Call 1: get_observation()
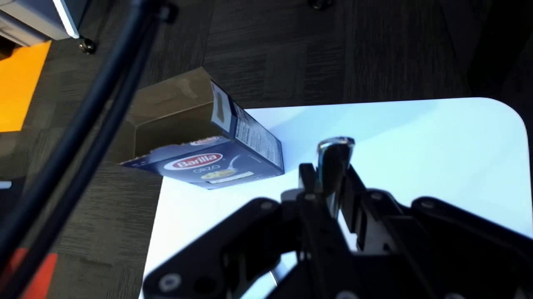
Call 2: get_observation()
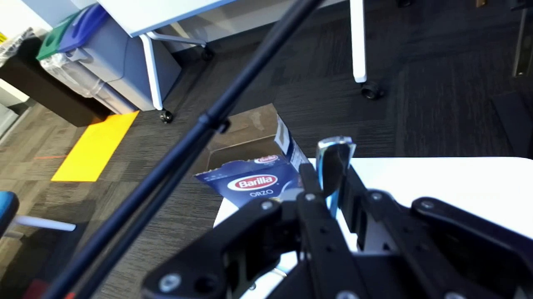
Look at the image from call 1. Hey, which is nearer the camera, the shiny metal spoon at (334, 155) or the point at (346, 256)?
The point at (346, 256)
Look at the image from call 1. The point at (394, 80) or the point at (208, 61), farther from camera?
The point at (208, 61)
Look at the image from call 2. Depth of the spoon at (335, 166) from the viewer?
14.6cm
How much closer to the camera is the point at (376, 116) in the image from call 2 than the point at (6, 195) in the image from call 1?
32.2cm
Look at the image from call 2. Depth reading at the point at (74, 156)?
221.0cm
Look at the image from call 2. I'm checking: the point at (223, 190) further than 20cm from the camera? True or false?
True
